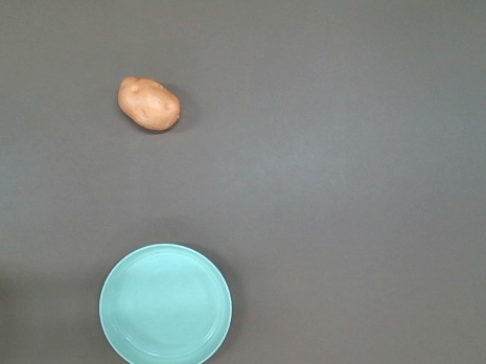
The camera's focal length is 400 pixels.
If the photo were flipped vertically, which side would the orange potato be on, right or left?

left

Which would hide a smaller part of the camera image when carried close to the lens, the round pale green plate at 165,303 or the orange potato?

the orange potato

Which should you avoid if you want the larger object, the orange potato or the round pale green plate at 165,303?

the orange potato

Hit the orange potato from its right side, as seen in the image: would it move toward the picture's middle?

no

